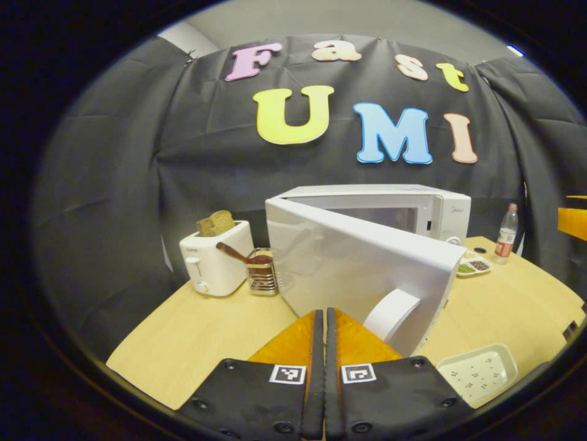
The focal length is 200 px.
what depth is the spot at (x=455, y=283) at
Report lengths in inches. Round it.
~15 inches

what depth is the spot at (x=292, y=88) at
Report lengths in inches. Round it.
~27 inches

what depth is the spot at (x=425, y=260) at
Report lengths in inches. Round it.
~4 inches

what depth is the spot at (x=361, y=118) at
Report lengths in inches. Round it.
~28 inches

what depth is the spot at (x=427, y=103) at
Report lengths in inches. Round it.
~25 inches

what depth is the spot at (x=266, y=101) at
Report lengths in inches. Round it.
~28 inches

